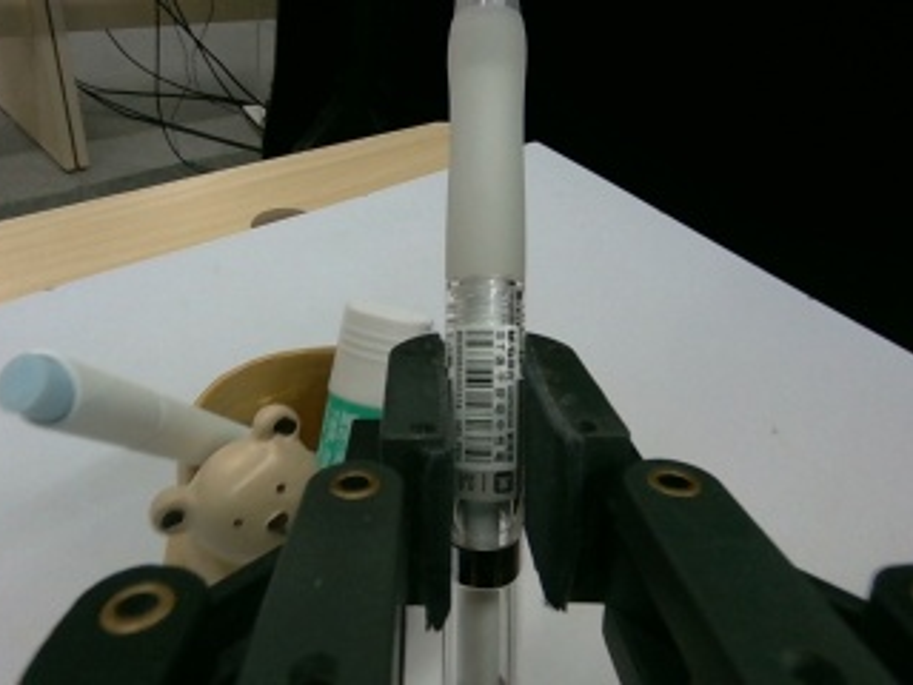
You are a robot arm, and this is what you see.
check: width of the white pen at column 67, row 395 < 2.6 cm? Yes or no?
yes

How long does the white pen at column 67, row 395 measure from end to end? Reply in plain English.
The estimated length of the white pen at column 67, row 395 is 4.3 cm.

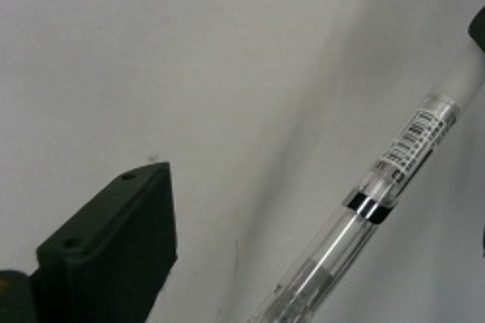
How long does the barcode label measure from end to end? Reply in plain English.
The estimated length of the barcode label is 1.8 cm.

